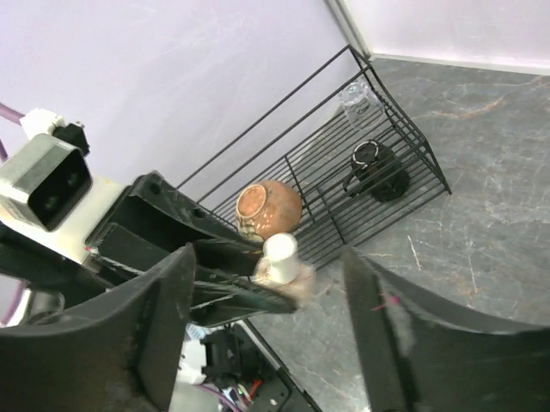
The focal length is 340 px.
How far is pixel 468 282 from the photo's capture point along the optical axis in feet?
1.704

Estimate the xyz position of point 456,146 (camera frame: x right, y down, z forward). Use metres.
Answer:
(0.345, -0.114, 0.629)

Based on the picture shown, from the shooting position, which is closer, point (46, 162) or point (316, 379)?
point (46, 162)

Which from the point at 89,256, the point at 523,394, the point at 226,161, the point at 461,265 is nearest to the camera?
the point at 523,394

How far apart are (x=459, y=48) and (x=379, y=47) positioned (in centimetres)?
22.1

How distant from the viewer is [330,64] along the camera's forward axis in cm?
88.5

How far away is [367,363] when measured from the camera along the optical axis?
11.1cm

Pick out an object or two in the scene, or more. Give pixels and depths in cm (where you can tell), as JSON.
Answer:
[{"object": "clear glass", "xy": [357, 98]}, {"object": "cap", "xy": [281, 256], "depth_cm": 17.9}, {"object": "brown pot", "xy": [268, 209], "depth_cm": 56.4}]

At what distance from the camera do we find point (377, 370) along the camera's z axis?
100 mm

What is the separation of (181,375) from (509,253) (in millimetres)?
542

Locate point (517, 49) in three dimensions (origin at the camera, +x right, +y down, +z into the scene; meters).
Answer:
(0.449, -0.289, 0.611)

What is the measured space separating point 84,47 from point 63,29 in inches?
1.47

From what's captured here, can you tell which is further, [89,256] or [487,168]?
[487,168]

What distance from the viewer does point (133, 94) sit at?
0.645 metres

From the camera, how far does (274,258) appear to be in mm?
180

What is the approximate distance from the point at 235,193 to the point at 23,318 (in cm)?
56.9

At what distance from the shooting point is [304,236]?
74.4 centimetres

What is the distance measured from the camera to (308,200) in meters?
0.783
